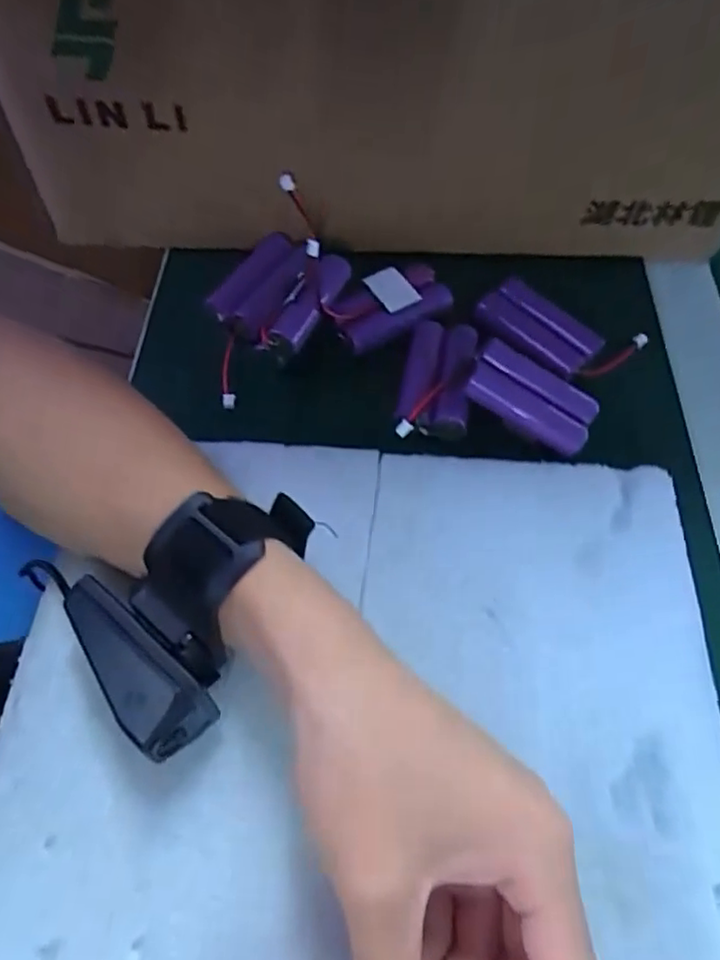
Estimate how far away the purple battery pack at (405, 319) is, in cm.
35.8
